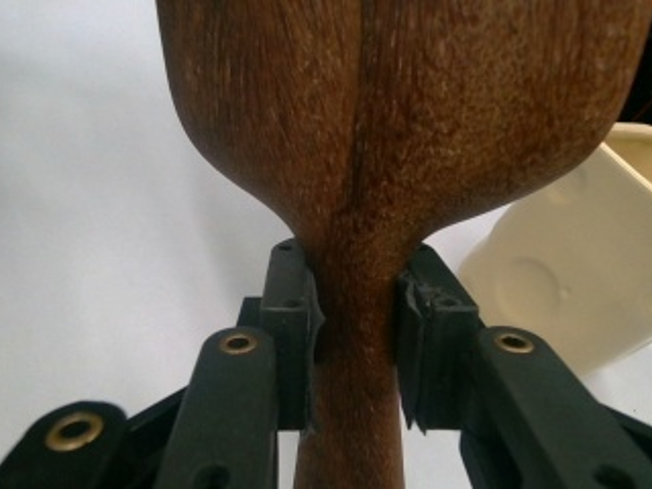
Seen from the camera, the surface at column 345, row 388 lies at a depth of 8.3 centimetres.
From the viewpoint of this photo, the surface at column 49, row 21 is 29.2 centimetres away.
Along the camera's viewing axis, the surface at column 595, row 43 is 6.5 centimetres out.
